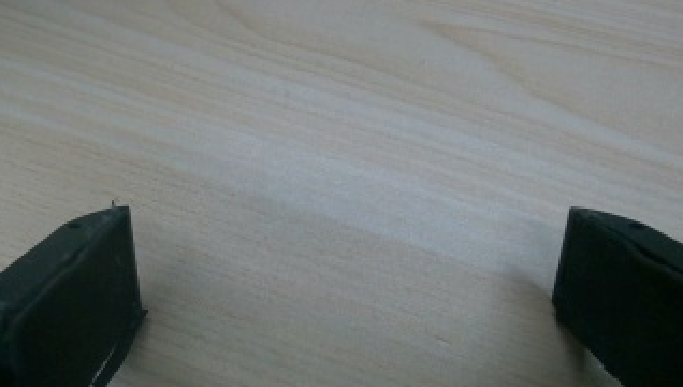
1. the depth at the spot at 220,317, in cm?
9.6 cm
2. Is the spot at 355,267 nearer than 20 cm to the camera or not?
yep
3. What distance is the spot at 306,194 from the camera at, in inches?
4.4 in
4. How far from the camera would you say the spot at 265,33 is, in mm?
135 mm
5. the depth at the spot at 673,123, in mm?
128 mm
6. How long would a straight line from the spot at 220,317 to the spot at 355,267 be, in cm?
3.1 cm
